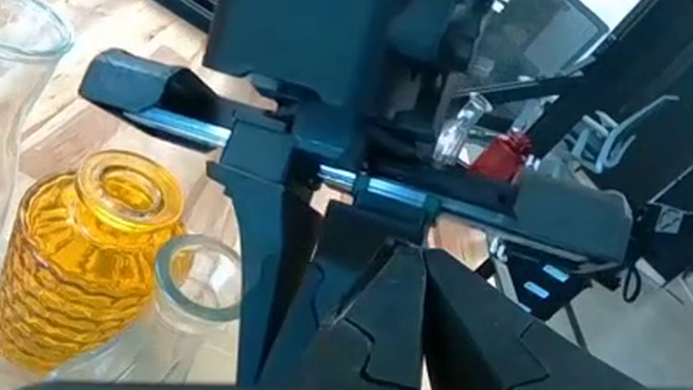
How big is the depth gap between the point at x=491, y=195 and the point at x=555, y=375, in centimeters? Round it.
11 cm
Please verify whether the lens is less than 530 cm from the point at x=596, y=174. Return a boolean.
true
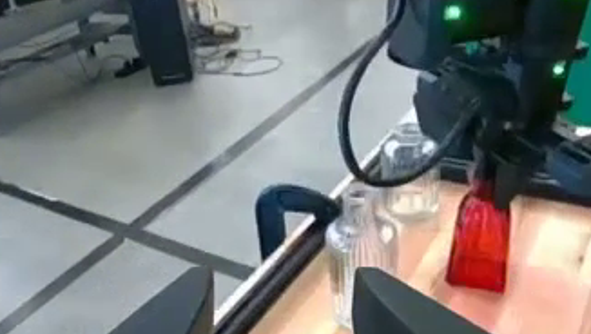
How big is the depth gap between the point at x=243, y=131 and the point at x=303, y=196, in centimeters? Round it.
232 cm
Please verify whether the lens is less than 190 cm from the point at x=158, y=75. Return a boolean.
false
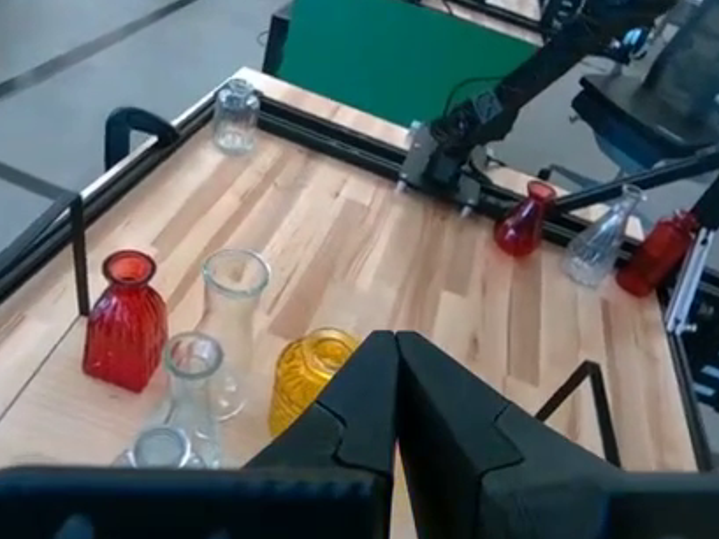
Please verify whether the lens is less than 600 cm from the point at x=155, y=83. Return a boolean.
true
